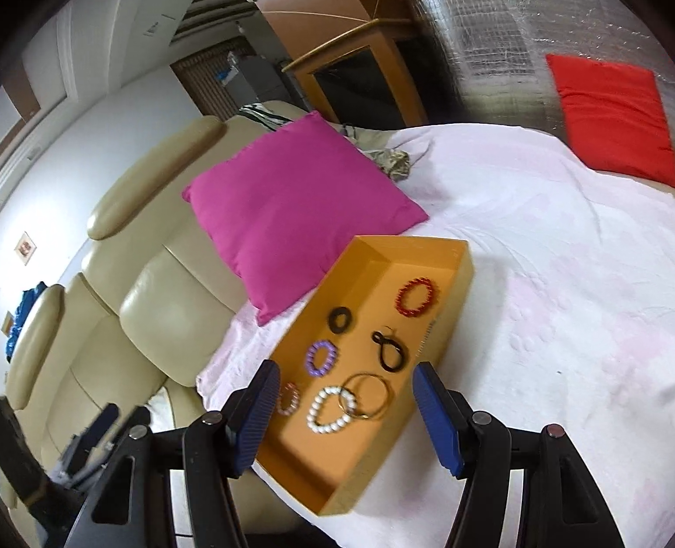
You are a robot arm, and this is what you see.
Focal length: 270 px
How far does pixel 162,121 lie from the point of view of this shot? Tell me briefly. In this image, the depth of pixel 162,121 is roughly 2837 millimeters.
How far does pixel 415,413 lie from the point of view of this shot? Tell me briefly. In this image, the depth of pixel 415,413 is roughly 261 millimeters.
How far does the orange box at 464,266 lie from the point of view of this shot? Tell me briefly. In this image, the depth of the orange box at 464,266 is roughly 310 millimeters.
